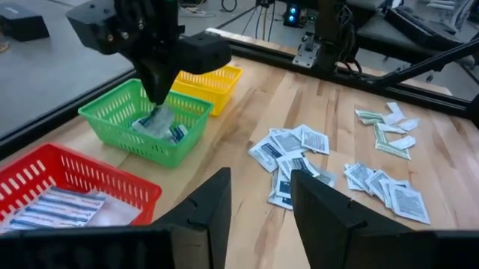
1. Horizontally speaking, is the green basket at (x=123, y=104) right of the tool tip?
nope
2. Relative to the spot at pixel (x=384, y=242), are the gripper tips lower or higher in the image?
The gripper tips are higher in the image.
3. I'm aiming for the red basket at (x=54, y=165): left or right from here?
Confirmed: left.
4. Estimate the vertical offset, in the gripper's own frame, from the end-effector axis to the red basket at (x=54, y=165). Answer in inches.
The up/down move of the end effector in its own frame that lines it up with the red basket at (x=54, y=165) is 2.7 inches down.
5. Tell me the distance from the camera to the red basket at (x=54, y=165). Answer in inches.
10.7 inches, roughly.
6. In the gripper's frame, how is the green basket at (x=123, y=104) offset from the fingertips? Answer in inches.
Move the gripper 7.9 inches to the left, 1.1 inches down and 11.2 inches forward.
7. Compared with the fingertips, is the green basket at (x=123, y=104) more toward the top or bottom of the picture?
The green basket at (x=123, y=104) is nearer the top of the picture than the fingertips.
